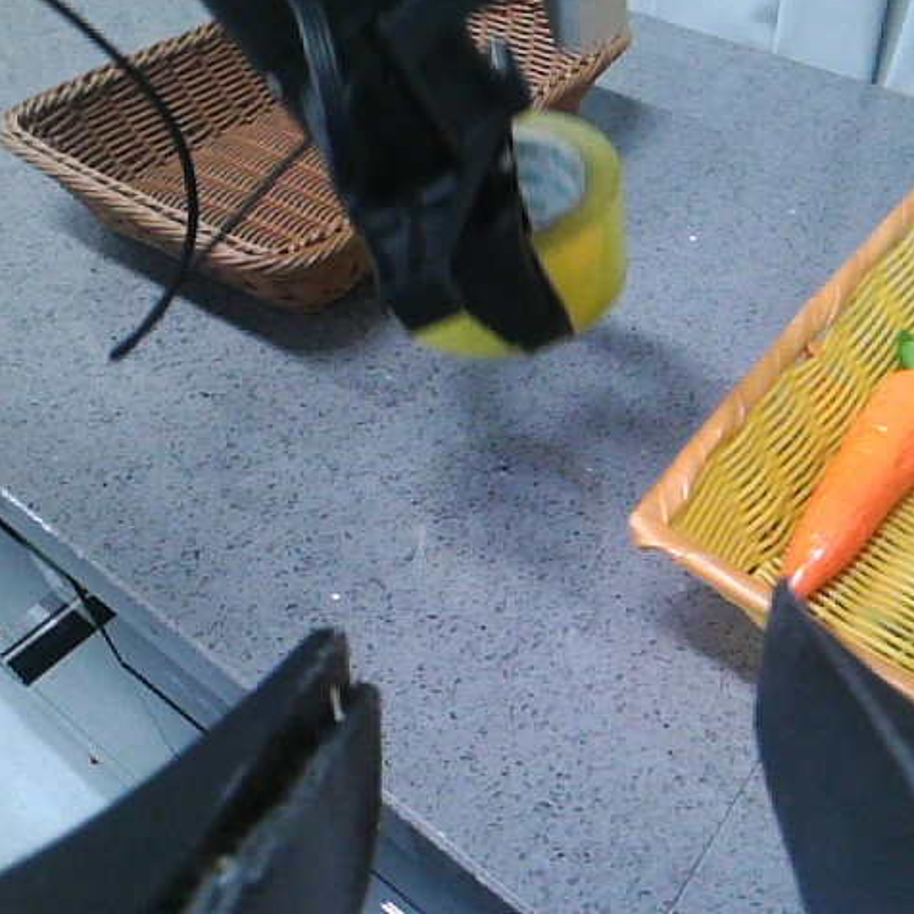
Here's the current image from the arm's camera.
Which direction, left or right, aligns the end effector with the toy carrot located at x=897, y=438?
Right.

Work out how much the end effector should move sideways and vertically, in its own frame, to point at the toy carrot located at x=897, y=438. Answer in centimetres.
It's 14.7 centimetres right and 7.5 centimetres down in the gripper's frame.

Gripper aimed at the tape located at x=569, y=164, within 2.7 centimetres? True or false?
false

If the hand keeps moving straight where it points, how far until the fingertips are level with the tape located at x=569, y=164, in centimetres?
29.7 centimetres from the fingertips.

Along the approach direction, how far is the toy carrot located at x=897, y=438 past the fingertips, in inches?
I'd say 11.2 inches.

